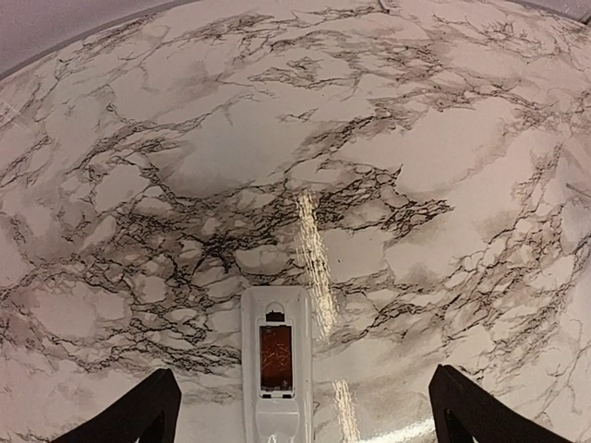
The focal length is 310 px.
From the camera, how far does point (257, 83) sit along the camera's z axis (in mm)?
272

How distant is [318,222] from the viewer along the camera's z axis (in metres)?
0.240

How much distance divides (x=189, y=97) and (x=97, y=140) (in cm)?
10.3

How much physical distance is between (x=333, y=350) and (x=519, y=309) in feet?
0.567

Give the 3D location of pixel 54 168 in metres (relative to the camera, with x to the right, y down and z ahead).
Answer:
(-0.254, -0.061, 0.247)

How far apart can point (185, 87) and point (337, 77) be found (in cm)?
14.9

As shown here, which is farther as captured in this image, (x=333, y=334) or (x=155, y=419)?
(x=333, y=334)

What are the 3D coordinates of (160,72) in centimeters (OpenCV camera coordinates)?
(-14.7, -16.2, 27.5)

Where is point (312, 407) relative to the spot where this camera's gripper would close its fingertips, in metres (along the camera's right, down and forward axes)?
(0.007, 0.079, 0.111)

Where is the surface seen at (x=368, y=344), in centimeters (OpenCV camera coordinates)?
(5.1, 8.7, 21.9)

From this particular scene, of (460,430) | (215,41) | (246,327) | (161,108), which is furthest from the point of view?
(215,41)

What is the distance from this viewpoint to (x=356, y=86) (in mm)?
274

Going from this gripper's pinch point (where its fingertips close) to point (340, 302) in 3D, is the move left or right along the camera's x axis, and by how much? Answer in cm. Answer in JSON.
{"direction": "right", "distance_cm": 2.8}

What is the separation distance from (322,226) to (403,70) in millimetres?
188

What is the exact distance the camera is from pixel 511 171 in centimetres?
25.9

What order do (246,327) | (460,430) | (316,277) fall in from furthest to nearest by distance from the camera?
1. (316,277)
2. (246,327)
3. (460,430)

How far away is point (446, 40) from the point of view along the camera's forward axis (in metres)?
0.299

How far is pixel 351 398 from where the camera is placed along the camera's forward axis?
0.685ft

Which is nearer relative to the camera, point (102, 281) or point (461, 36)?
point (102, 281)

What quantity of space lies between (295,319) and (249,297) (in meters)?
0.036

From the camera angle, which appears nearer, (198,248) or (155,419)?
(155,419)

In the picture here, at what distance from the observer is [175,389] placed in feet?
0.309

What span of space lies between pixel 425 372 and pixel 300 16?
37.6cm

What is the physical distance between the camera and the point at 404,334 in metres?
0.221

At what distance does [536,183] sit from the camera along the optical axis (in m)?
0.258

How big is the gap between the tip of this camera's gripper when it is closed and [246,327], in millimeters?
121

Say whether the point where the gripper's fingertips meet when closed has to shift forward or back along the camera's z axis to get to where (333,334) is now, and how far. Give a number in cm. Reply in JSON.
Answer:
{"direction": "forward", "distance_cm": 12.7}
